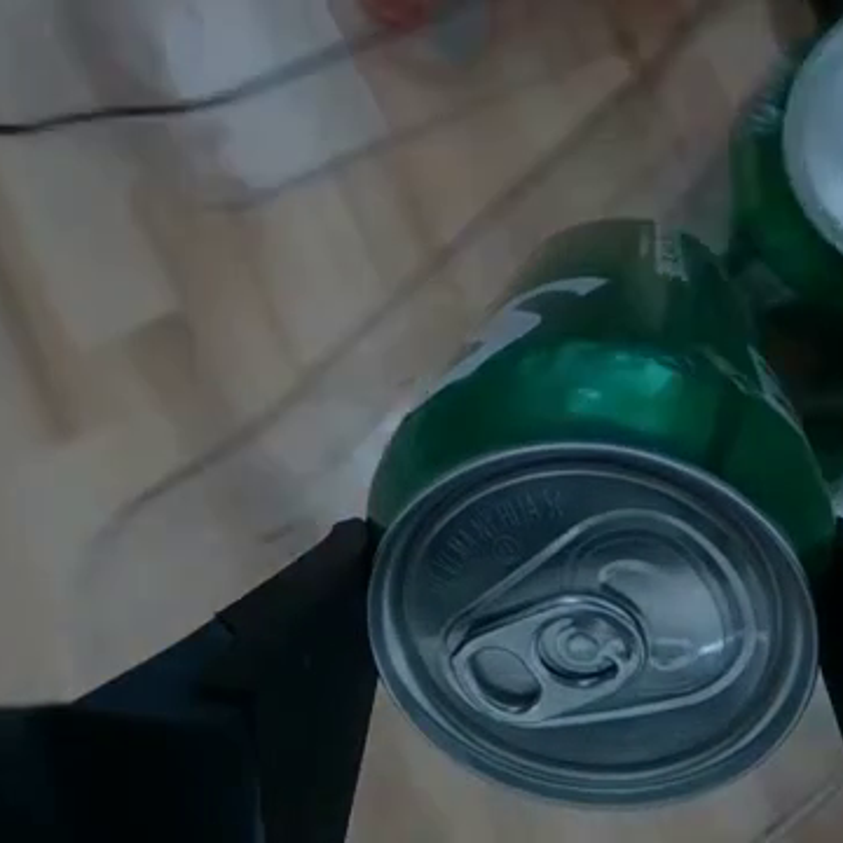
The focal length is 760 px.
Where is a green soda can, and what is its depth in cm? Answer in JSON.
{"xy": [600, 502], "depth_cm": 8.7}
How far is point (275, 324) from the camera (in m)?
0.282
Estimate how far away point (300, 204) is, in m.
0.281
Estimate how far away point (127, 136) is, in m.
0.283
